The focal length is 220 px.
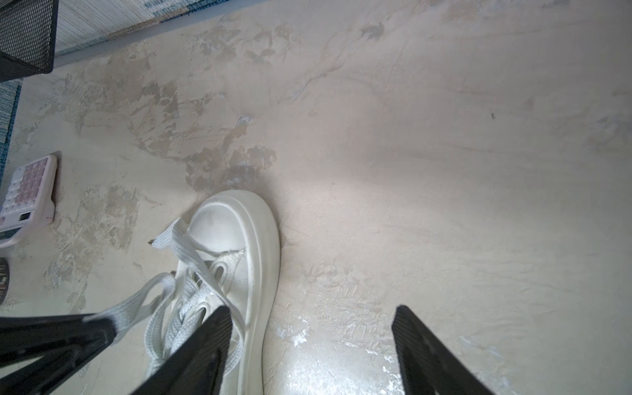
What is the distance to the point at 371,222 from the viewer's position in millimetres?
198

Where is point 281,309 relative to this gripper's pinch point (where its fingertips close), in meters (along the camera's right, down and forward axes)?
(-0.029, 0.054, 0.122)

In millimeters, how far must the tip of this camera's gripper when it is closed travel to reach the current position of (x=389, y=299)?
117

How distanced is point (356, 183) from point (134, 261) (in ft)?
0.998

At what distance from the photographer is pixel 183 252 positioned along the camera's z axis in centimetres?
19.1

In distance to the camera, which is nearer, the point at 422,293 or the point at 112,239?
the point at 422,293

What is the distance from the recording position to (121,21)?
37.2 cm

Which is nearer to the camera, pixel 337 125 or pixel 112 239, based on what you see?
pixel 337 125

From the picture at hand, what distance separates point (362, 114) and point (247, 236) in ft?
0.488

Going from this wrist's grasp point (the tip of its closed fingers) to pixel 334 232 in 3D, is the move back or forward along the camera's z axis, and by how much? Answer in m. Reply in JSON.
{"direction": "forward", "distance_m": 0.114}

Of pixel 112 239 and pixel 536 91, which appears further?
pixel 112 239

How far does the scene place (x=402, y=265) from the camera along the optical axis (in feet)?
0.609

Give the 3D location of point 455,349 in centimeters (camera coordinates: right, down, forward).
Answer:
(10.7, 10.9, 16.7)

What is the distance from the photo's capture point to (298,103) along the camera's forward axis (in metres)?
0.238

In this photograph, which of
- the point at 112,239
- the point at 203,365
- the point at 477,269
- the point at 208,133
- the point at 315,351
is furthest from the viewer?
the point at 112,239

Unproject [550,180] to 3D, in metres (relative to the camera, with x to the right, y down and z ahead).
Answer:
(0.172, -0.010, 0.160)

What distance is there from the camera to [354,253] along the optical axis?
20.0cm

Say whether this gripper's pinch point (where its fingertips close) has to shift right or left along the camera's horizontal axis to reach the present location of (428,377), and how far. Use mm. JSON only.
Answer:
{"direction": "right", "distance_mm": 37}

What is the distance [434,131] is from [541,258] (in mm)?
114

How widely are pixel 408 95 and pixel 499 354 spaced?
0.200 m

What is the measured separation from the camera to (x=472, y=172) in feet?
0.579

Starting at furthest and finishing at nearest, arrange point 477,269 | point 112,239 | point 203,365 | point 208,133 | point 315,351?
point 112,239, point 208,133, point 315,351, point 477,269, point 203,365

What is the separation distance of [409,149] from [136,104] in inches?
15.17

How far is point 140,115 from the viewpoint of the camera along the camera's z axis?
0.325 metres

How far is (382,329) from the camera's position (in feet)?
0.608

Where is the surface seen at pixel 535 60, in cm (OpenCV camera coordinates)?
(17.2, -9.7, 17.1)

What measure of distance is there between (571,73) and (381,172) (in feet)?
0.486
